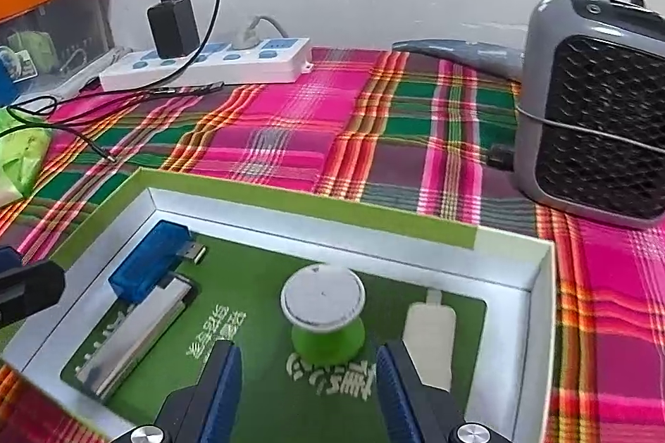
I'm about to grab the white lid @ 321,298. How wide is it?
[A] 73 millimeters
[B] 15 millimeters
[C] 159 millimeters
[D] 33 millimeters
D
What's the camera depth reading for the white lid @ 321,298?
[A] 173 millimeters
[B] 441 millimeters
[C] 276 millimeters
A
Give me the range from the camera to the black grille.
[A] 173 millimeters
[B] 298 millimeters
A
